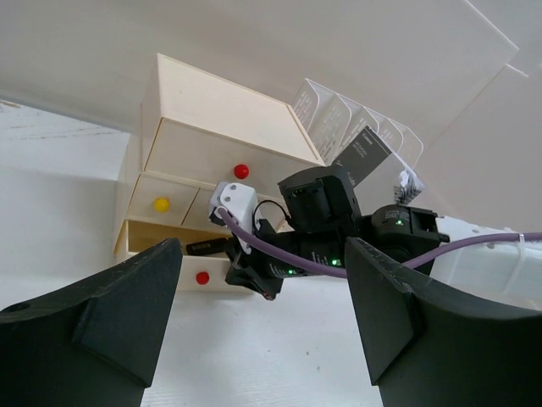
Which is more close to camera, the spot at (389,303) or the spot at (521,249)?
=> That's the spot at (389,303).
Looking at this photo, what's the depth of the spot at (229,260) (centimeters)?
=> Estimated at 44.7 cm.
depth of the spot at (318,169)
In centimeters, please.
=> It's about 35.6 cm away.
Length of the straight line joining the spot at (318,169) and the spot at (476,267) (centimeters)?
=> Somewhere around 18.4 cm.
